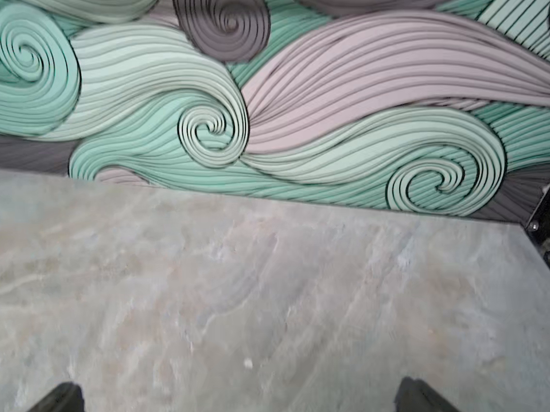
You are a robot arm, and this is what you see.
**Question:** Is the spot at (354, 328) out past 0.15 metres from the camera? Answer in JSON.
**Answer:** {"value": true}

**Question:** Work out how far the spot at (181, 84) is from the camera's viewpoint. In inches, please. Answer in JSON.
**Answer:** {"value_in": 17.6}

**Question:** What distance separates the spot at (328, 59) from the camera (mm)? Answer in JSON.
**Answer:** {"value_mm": 417}

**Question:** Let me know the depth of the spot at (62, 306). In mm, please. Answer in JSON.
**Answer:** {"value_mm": 323}

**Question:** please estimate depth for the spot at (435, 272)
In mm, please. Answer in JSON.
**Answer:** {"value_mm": 408}

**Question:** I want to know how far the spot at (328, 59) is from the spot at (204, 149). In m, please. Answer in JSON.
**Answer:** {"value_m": 0.208}

